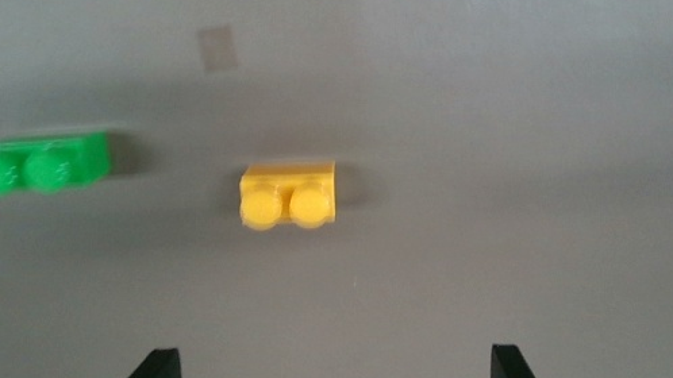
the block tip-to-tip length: 6.3 cm
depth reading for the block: 35.5 cm
